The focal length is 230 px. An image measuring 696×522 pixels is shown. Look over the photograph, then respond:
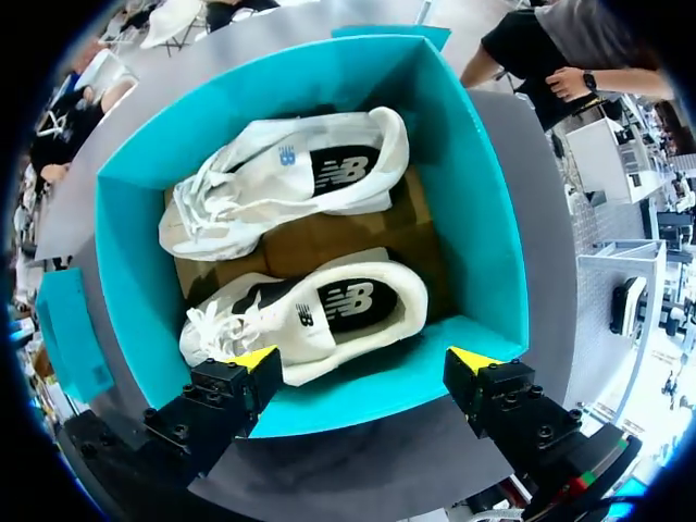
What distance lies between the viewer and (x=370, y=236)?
26.7cm

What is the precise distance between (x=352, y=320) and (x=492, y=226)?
15.6 centimetres

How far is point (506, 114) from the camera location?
0.280 meters

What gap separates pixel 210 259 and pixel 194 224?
0.074 metres

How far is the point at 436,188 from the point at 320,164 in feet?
0.417

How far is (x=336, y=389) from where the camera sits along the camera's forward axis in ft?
0.609

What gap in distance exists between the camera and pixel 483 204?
165mm

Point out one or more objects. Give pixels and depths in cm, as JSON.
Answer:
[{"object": "shoebox", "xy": [489, 250], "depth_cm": 17.6}]

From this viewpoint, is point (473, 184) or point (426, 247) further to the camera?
point (426, 247)

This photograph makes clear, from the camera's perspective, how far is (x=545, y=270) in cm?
30.0

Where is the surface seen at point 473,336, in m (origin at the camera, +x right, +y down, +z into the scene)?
(0.110, 0.069, 0.203)

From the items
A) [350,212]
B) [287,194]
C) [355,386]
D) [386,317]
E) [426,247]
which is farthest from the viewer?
[426,247]

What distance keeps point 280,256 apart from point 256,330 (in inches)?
4.26

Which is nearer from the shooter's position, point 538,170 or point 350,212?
point 350,212

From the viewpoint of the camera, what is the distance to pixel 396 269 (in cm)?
17.2

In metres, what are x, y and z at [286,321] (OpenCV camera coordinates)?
(-0.063, 0.044, 0.177)

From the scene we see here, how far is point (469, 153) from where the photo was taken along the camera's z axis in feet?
0.512

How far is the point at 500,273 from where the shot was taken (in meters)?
0.168
